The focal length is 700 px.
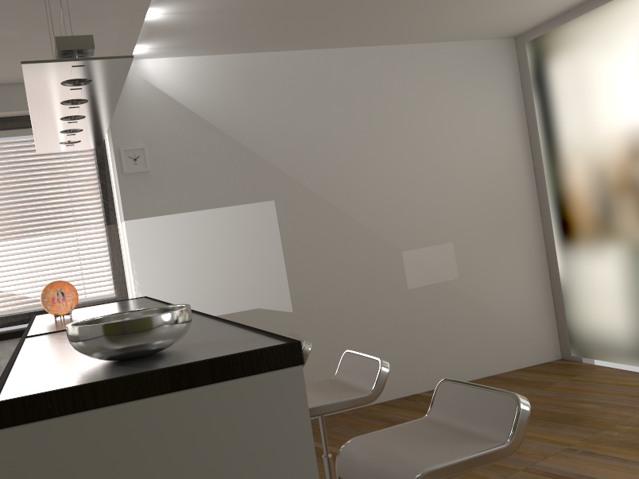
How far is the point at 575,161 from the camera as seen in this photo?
5525 mm

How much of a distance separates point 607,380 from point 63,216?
408 centimetres

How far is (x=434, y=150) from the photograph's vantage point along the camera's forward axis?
5.70 metres

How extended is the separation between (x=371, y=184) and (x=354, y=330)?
113 cm

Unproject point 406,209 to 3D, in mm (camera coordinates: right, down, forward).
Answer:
(686, -239, 5590)

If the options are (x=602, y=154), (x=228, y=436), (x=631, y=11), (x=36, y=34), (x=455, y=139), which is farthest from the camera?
(x=455, y=139)

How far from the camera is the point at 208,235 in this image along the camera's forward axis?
5024 mm

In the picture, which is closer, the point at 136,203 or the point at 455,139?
the point at 136,203

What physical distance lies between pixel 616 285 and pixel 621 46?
1.73 meters

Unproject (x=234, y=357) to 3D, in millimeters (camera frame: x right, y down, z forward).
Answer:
(-187, 259, 1540)

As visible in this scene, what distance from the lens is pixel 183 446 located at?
1.50 metres

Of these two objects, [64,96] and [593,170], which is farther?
[593,170]

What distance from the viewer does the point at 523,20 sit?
216 inches

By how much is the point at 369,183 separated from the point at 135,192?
1.79 metres

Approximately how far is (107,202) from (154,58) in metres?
1.08

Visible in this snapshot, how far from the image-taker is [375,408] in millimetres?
5288

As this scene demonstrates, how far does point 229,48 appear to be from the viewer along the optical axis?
16.3 feet

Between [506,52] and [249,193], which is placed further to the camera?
[506,52]

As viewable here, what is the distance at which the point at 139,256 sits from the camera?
4849 mm

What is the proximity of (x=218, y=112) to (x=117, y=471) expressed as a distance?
12.8 feet

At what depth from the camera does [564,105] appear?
5549mm

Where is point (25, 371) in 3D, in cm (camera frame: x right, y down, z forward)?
(-75, 34, 179)

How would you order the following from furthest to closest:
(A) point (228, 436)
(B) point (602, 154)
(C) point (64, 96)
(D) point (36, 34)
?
(B) point (602, 154) → (D) point (36, 34) → (C) point (64, 96) → (A) point (228, 436)
